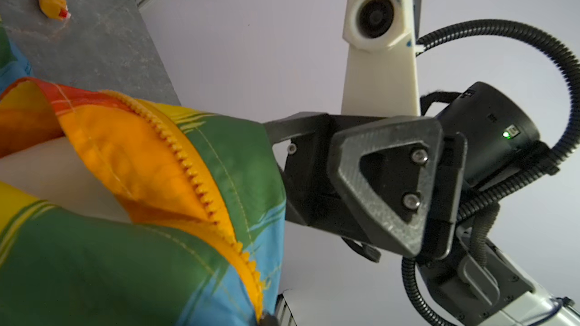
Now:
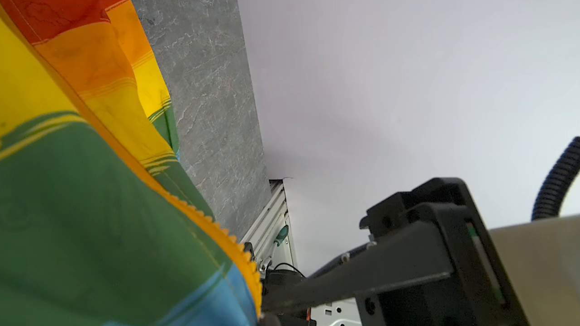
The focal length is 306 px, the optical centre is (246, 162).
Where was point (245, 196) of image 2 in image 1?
out of view
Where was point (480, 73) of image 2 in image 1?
hidden
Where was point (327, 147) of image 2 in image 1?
[317, 246]
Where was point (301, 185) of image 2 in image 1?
[304, 293]
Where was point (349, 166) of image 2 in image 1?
[344, 258]
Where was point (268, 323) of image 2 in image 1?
on the gripper
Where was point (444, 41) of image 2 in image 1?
hidden
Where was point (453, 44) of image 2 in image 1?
hidden
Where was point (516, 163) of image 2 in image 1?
hidden
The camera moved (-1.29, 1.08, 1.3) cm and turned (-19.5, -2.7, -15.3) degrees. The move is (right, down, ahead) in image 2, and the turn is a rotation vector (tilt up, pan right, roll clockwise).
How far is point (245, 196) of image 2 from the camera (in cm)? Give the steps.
Match in image 1: out of view, so can't triangulate
Estimated depth ≈ 58.5 cm
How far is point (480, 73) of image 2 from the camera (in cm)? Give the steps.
Match in image 1: hidden, so can't triangulate
Estimated depth ≈ 52.9 cm
